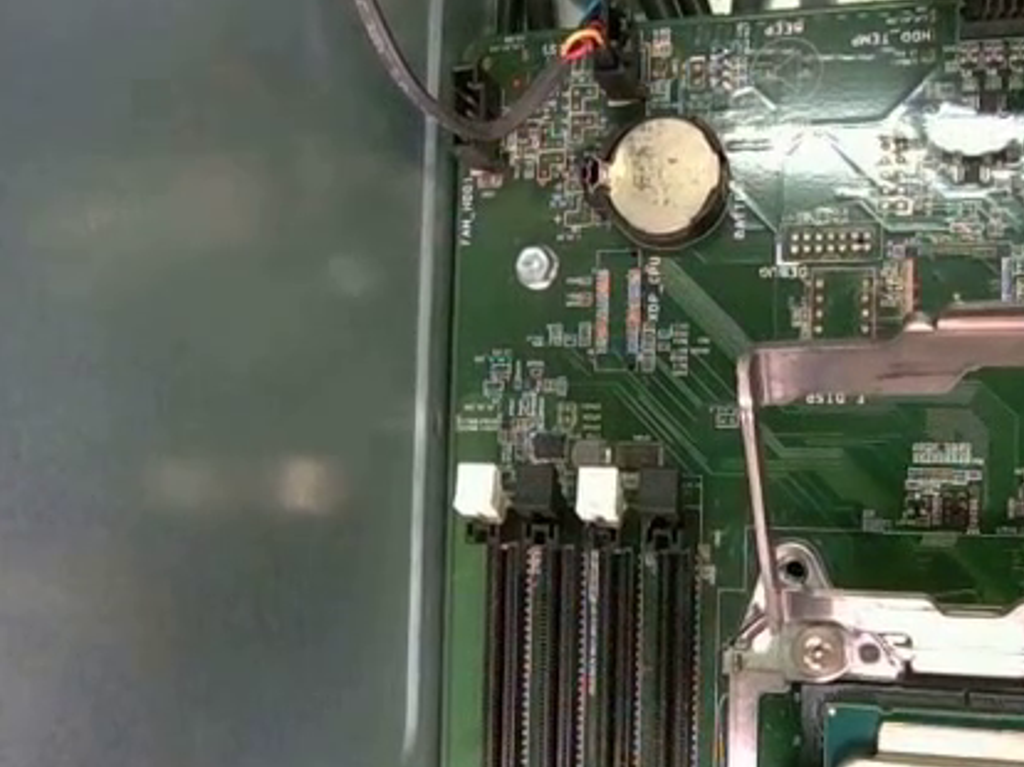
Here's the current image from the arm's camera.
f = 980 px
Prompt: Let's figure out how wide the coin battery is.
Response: 1.0 in

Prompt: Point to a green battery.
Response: Green battery not found

